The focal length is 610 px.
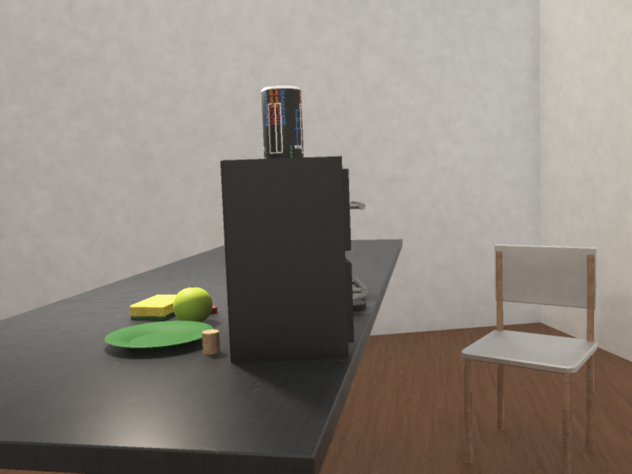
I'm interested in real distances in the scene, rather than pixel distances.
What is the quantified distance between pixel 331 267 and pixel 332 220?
0.215ft

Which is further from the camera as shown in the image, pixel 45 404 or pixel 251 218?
pixel 251 218

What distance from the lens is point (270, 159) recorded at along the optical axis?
818mm

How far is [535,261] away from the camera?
8.566ft

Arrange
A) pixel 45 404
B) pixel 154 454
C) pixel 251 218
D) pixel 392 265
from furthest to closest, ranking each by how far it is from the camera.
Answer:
pixel 392 265
pixel 251 218
pixel 45 404
pixel 154 454

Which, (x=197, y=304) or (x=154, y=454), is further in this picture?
(x=197, y=304)

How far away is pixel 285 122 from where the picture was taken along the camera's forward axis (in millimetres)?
972

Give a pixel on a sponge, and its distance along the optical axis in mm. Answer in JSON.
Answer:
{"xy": [153, 308], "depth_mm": 1132}

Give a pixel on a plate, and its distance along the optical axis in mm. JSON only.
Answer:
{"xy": [158, 335], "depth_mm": 1002}

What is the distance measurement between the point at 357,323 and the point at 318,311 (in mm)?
223

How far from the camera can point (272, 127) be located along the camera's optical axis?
0.975m

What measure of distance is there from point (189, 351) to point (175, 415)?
9.95 inches

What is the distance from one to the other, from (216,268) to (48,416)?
112.9cm

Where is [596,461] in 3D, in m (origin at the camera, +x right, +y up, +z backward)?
(1.126, -0.901, -2.428)

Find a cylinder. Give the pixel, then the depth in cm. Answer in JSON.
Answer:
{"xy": [211, 341], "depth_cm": 89.1}

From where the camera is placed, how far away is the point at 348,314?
0.868 metres

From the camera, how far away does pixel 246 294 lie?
83.2 centimetres

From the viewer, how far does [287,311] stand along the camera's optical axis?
2.751 ft

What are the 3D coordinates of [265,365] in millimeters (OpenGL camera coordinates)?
(-69, -176, -829)

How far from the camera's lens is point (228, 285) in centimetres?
83.6

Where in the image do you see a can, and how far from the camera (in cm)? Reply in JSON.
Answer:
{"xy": [282, 122], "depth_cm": 97.1}
